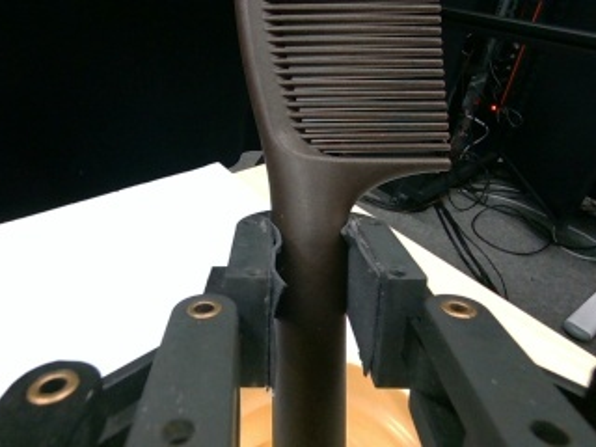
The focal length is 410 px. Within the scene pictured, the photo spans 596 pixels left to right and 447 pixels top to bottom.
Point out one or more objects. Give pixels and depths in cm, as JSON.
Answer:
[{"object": "dark brown comb", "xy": [319, 187], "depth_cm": 9.2}]

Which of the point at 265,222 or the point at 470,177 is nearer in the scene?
the point at 265,222

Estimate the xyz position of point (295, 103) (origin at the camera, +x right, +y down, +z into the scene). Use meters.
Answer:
(-0.001, -0.028, 0.093)

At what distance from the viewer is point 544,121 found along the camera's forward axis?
1.472 metres

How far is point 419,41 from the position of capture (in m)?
0.094

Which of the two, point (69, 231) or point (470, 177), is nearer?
point (69, 231)

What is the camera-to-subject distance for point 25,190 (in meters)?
0.528

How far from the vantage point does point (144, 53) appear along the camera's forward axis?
0.569 meters

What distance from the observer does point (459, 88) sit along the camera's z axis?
1.613 metres

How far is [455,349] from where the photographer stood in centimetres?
6.1

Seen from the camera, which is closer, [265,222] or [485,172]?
[265,222]

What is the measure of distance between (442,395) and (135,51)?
24.25 inches

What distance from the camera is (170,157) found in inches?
26.72

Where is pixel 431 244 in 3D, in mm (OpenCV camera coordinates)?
(472, 76, 1473)

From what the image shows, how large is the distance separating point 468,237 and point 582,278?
360 mm

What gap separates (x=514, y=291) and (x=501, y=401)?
141.2 centimetres

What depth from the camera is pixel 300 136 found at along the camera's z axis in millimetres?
93

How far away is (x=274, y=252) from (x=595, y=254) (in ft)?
5.684
